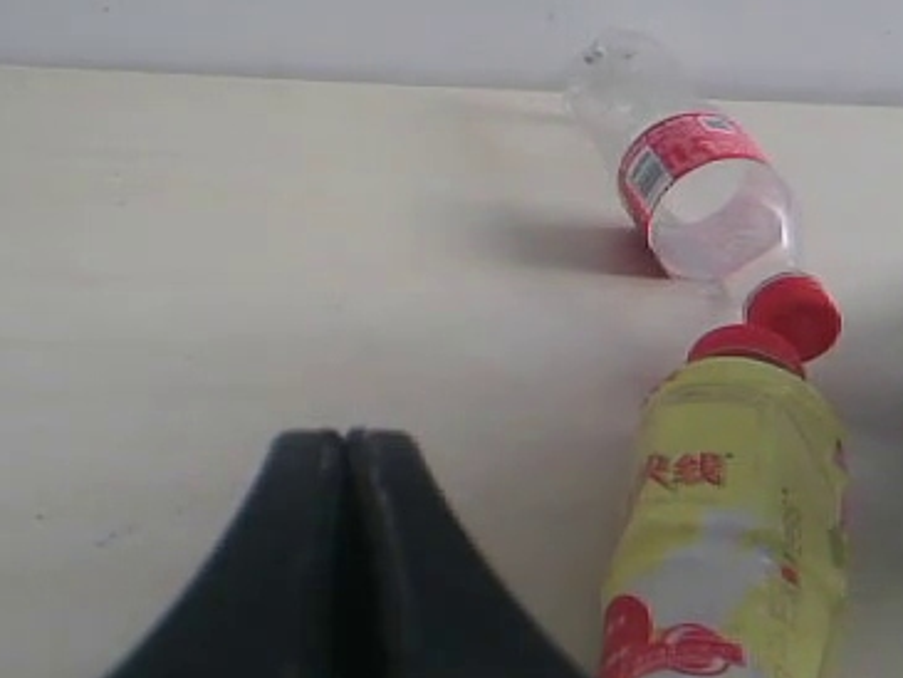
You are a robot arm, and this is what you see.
In the direction the fingers point, how far is the bottle @ 723,597 ahead of the jaws?
1: 29 centimetres
2: 8 centimetres
3: 15 centimetres
3
how much to move the arm left or right and up or down so it lines up with the bottle @ 723,597
1: 9 centimetres to the right, 13 centimetres down
2: 9 centimetres to the left, 13 centimetres up
3: 9 centimetres to the right, 13 centimetres up
4: 9 centimetres to the left, 13 centimetres down
1
